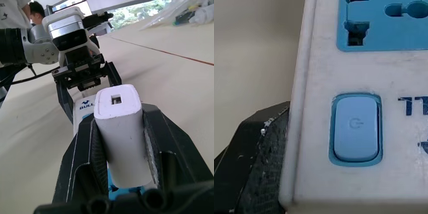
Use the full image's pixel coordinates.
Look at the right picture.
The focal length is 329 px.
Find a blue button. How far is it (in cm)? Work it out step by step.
Pixel: (356, 129)
Edge pixels: (334, 129), (378, 129)
Size in pixels = 378 − 334 = 44 px
Real size ≈ 1.1 cm
Distance from the camera = focal length × real size / size in pixels = 329 × 1.1 / 44 = 8.2 cm
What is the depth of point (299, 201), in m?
0.073
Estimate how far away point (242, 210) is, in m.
0.060
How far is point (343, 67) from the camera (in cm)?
9.1
